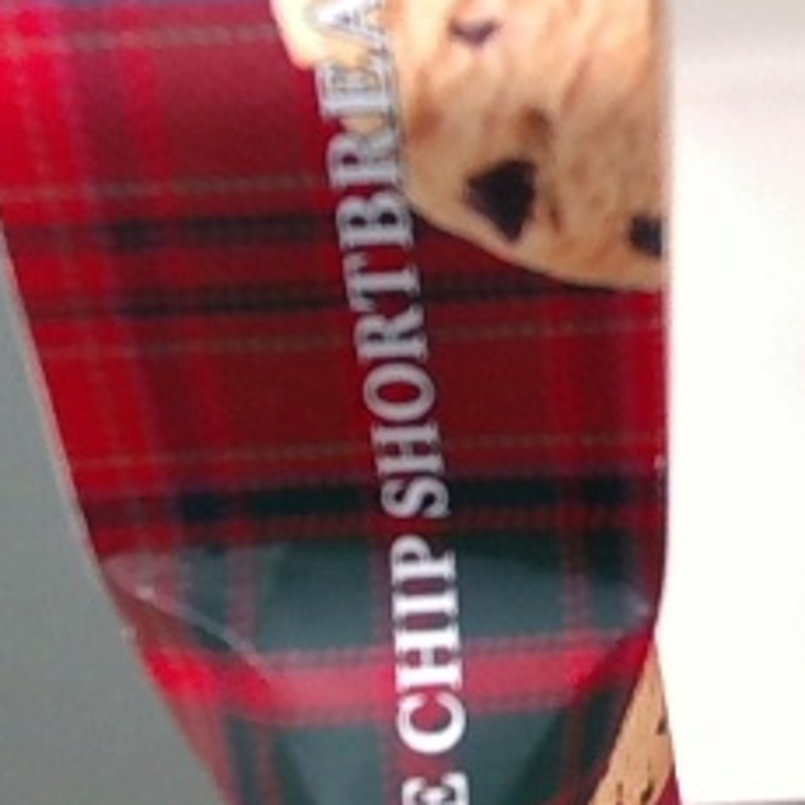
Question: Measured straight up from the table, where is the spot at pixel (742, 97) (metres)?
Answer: It's 0.000 m up.

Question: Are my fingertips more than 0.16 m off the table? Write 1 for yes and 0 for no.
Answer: 1

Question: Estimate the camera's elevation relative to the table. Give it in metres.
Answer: The camera is at 0.397 m.

